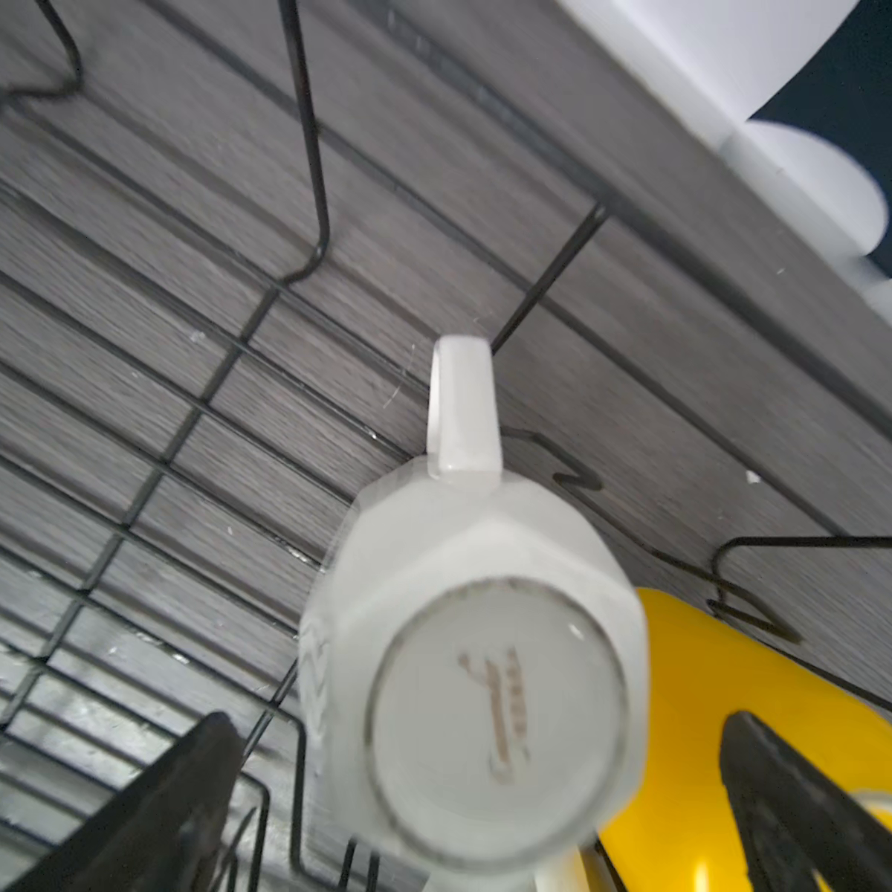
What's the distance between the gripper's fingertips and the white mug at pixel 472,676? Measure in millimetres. Approximately 17mm
